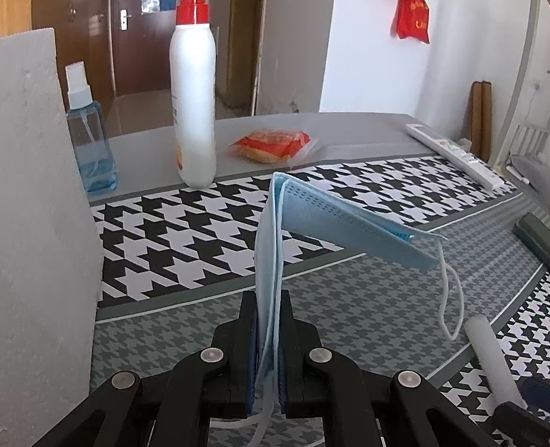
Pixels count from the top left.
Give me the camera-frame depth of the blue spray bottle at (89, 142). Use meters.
0.216
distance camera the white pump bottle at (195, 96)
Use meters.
0.207
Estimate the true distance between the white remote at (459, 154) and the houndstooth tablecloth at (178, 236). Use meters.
0.404
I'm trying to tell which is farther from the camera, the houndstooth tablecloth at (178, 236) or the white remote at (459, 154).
white remote
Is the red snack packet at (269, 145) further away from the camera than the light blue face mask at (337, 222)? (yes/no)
Yes.
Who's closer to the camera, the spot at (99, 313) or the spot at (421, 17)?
spot at (99, 313)
